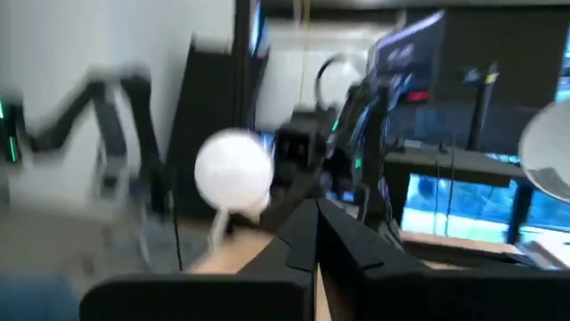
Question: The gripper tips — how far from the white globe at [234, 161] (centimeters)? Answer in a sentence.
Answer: From the fingertips, the distance to the white globe at [234, 161] comes to 10.9cm.

